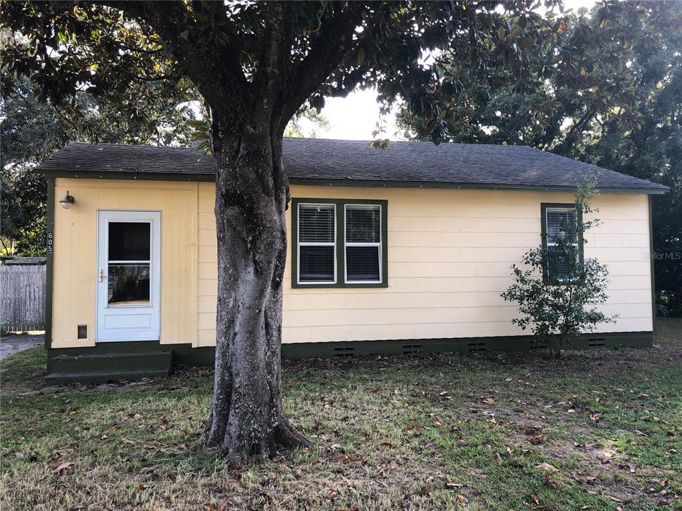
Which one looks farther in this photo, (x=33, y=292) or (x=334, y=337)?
(x=33, y=292)

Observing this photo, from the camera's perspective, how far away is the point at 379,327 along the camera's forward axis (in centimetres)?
802

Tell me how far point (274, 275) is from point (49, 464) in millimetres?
2395

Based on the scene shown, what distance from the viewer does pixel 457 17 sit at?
497 cm

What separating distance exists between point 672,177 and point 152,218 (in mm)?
15822

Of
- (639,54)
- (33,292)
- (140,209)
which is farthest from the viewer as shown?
(639,54)

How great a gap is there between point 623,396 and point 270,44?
5742 millimetres

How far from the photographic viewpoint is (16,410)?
514cm

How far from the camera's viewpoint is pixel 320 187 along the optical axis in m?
7.87

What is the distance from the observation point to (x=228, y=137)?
12.4ft

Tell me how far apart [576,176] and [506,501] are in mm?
7617

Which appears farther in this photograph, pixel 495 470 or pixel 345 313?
pixel 345 313

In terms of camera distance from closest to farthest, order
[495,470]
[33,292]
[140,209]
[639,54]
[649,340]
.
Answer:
1. [495,470]
2. [140,209]
3. [649,340]
4. [33,292]
5. [639,54]

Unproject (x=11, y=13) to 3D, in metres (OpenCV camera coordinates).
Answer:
(-3.70, -2.72, 4.99)

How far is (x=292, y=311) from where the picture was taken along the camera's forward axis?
7.71 meters

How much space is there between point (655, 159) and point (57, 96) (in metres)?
16.4

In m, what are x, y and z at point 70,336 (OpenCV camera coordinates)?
(-4.19, 1.25, 6.88)

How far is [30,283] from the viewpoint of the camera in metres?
11.6

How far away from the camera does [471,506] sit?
3006 millimetres

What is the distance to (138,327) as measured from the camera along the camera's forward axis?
7141 millimetres

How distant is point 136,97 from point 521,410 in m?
6.98

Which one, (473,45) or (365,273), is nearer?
(473,45)

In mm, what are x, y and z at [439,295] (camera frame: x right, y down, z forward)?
(1823, 735, 8234)
